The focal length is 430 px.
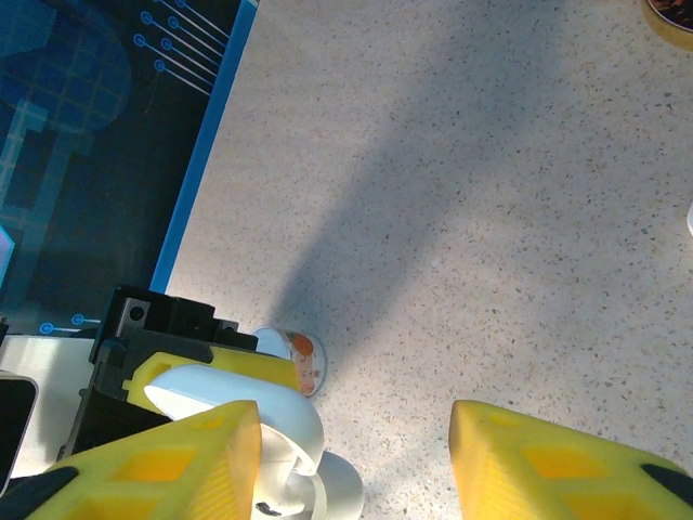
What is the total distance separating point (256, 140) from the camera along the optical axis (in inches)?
24.59

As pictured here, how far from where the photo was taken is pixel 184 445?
0.230ft

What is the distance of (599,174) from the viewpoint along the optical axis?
13.04 inches

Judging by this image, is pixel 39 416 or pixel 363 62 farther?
pixel 363 62

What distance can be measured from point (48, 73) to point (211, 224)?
297 mm

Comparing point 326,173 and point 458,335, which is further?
point 326,173

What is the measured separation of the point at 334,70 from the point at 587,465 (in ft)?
1.850

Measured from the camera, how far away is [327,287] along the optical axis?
48.0 cm

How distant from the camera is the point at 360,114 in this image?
0.505 meters

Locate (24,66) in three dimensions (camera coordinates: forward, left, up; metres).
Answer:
(0.558, 0.430, 0.263)

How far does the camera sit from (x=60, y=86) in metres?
0.591

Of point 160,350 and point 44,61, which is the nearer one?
point 160,350

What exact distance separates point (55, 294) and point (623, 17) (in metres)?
0.776

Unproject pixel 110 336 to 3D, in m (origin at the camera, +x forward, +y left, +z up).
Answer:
(0.172, 0.097, -0.029)

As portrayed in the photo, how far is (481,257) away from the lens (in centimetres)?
37.6

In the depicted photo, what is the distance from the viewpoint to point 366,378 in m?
0.423

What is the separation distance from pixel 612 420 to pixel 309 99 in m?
0.493

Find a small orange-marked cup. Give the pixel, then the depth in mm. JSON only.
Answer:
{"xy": [311, 358], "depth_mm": 440}
